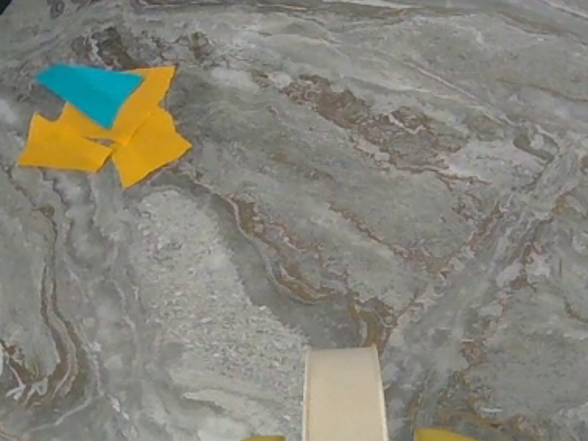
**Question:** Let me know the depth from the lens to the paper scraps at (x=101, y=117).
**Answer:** 0.404 m

